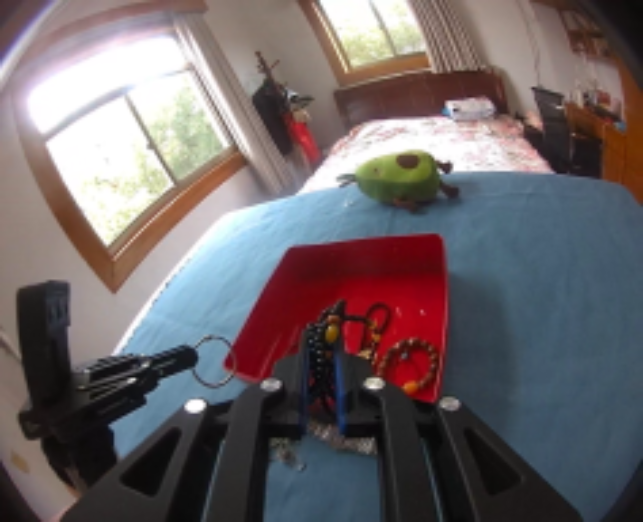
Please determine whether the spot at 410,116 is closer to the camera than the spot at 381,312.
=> no
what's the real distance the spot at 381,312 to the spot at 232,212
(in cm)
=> Best guess: 80 centimeters.
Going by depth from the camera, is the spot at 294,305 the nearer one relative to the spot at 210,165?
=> yes
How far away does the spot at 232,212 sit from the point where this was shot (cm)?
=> Close to 93 centimeters.
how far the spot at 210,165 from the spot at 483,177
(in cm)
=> Around 185 centimeters.
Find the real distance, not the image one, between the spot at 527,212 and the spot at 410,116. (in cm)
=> Roughly 233 centimeters in a straight line.
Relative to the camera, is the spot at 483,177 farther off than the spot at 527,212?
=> yes
